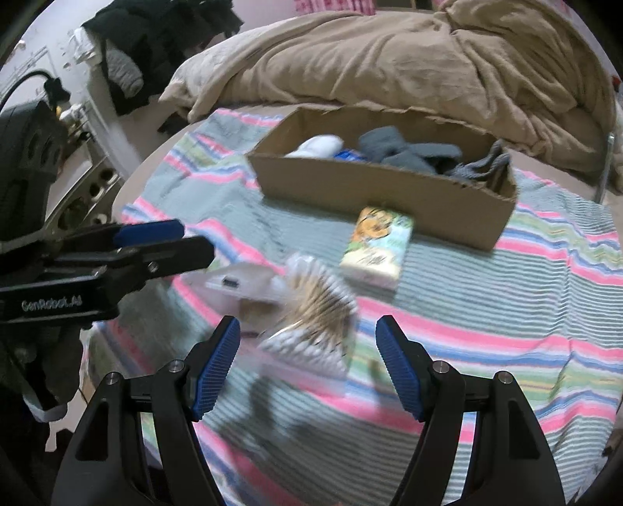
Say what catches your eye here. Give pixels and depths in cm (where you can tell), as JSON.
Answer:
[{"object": "crumpled tan blanket", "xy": [428, 62]}, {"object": "cardboard box", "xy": [389, 195], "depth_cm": 18.5}, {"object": "striped towel", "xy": [545, 311]}]

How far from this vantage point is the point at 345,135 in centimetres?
28.0

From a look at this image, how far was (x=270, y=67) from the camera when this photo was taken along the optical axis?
0.455m

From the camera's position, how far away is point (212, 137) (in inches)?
15.70

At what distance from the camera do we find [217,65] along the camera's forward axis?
487 mm

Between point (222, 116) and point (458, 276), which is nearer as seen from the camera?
point (458, 276)

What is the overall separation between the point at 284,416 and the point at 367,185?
0.187 m

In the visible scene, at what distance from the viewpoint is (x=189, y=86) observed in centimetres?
53.1

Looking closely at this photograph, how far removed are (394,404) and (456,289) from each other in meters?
0.105

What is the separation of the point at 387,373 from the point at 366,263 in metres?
0.085

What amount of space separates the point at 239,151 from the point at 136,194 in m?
0.280

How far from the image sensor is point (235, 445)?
0.414 ft

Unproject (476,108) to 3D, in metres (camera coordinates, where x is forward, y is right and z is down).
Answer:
(0.298, 0.310, -0.271)

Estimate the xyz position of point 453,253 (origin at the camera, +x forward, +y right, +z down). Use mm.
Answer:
(186, 130, -1)

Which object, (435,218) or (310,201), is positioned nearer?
(435,218)

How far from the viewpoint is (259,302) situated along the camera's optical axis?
145 millimetres

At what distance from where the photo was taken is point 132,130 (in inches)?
45.73

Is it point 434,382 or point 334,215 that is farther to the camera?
point 334,215
